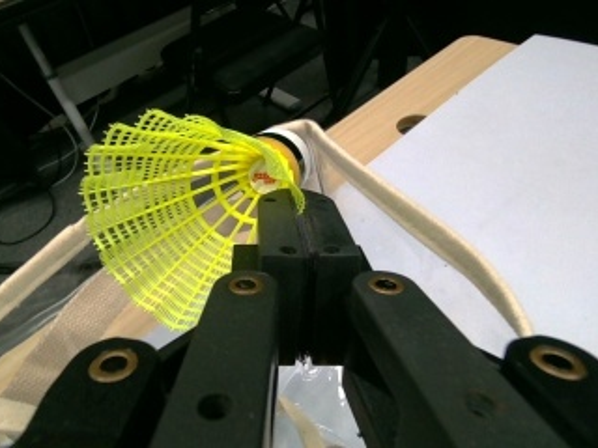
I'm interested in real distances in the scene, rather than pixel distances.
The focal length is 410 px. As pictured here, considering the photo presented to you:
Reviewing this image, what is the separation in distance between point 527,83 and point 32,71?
1.592 m

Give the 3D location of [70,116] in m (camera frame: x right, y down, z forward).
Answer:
(-0.825, -0.388, 1.391)

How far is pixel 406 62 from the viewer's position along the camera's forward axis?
156.3 cm

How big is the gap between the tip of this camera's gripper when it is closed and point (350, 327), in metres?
0.035

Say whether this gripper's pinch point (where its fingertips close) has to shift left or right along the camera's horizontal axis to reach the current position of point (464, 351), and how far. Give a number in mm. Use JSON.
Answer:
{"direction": "right", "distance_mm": 24}

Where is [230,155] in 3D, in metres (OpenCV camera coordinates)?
(-0.027, -0.027, 0.158)

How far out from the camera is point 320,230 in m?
0.096

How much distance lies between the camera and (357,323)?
0.077m

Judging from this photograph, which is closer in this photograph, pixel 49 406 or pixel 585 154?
pixel 49 406

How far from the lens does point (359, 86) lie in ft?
5.492

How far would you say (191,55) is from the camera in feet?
3.384

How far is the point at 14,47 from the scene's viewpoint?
4.347ft

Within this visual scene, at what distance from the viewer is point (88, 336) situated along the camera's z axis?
18.9 cm

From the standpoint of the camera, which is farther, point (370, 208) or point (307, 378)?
point (370, 208)

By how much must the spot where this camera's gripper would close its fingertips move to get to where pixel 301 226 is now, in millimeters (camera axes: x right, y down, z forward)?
(0, -1, -10)

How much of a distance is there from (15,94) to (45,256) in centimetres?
168.1

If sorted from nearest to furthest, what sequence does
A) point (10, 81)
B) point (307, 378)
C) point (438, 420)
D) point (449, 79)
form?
point (438, 420)
point (307, 378)
point (449, 79)
point (10, 81)

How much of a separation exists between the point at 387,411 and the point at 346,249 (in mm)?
33

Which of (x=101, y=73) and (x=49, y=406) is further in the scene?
(x=101, y=73)

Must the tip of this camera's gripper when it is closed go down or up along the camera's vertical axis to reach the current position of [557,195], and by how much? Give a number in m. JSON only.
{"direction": "up", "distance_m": 0.029}

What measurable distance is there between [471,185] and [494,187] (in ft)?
0.067

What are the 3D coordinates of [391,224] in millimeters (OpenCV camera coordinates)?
(87, 1, 398)

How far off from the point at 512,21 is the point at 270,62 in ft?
2.276

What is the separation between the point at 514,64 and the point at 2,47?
5.089 ft

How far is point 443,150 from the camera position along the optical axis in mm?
461

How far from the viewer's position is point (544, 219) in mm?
387

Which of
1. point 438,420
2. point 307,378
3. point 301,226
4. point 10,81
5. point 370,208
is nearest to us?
point 438,420
